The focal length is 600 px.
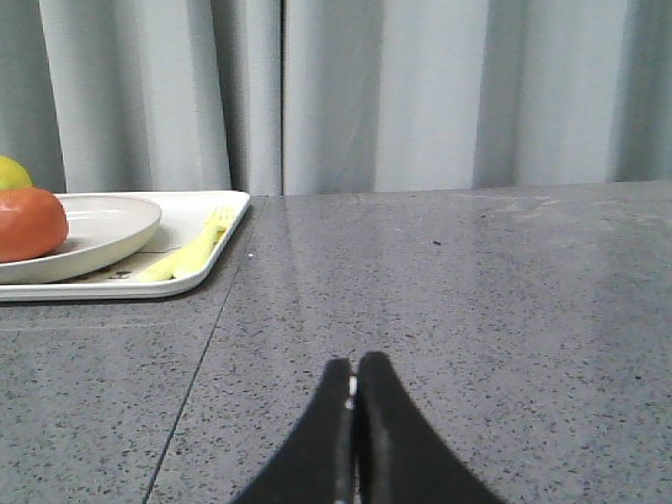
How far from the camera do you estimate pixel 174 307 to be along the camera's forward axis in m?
0.431

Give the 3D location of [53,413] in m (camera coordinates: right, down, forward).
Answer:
(-0.142, 0.081, 0.314)

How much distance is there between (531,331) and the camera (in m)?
0.376

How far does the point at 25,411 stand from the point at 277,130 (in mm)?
458

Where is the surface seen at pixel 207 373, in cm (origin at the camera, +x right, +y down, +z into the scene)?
(-7.2, 6.8, 34.5)

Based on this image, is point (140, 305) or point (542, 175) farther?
point (542, 175)

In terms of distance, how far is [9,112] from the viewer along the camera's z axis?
0.718m

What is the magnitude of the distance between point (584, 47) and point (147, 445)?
62.6 cm

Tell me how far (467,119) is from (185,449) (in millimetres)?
534

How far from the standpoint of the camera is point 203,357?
0.364m

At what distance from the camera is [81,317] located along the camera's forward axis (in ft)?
1.381

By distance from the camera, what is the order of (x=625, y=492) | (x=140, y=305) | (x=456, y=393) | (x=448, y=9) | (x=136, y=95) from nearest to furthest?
(x=625, y=492) < (x=456, y=393) < (x=140, y=305) < (x=448, y=9) < (x=136, y=95)

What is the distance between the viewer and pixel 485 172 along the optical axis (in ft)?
2.408

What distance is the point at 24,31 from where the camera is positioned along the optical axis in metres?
0.694

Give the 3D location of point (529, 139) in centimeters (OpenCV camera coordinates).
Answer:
(23.4, -13.6, 72.4)

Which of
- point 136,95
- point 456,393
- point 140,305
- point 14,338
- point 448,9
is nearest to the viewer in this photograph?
point 456,393

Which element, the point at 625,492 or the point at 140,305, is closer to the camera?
the point at 625,492

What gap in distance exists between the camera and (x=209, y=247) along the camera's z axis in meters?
0.512

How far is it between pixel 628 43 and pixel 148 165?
1.869 ft

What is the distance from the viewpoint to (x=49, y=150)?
2.461 ft

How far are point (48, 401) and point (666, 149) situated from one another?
719 mm

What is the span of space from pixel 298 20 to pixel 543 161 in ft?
1.100

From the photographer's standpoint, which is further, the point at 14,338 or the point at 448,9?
the point at 448,9
